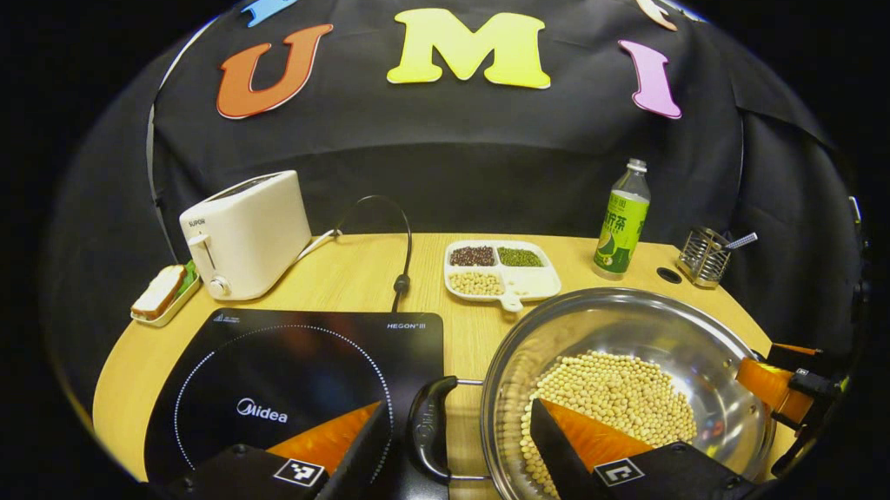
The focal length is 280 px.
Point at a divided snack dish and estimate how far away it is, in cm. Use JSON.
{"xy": [528, 282], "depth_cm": 32.5}
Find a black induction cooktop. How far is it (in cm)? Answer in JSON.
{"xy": [278, 369], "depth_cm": 16.9}
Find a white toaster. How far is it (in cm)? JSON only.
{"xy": [247, 230], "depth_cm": 25.3}
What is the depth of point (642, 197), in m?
0.292
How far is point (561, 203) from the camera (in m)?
0.580
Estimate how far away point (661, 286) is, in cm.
34.5
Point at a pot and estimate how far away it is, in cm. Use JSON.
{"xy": [621, 321], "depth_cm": 23.0}
